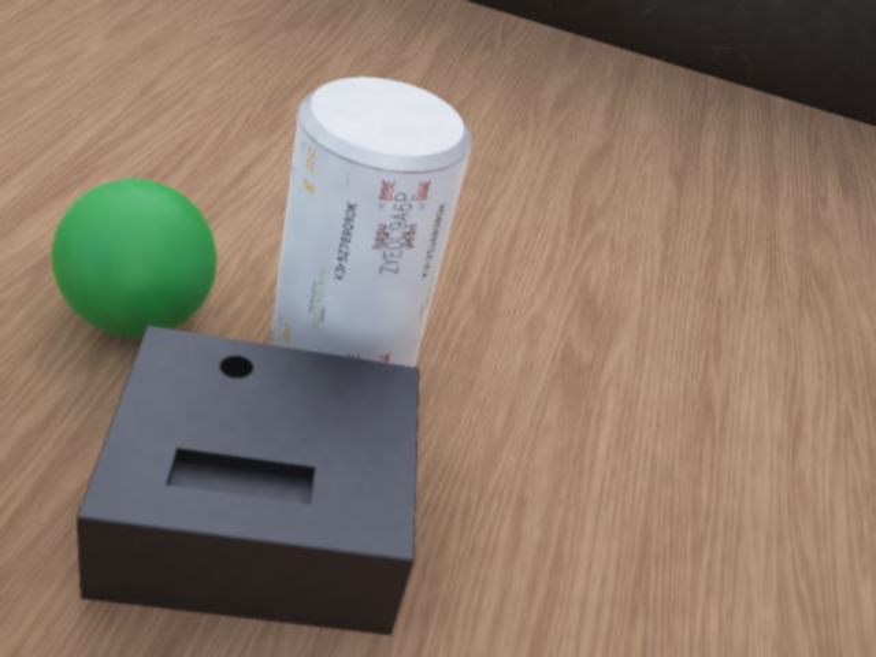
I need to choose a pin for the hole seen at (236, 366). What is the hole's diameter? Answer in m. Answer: About 0.012 m.
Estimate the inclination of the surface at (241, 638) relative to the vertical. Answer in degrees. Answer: About 90°.
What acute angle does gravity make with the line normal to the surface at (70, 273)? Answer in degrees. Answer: About 77°.
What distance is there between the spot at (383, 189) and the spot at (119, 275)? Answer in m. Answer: About 0.113 m.
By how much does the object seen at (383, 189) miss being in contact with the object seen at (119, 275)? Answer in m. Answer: About 0.026 m.
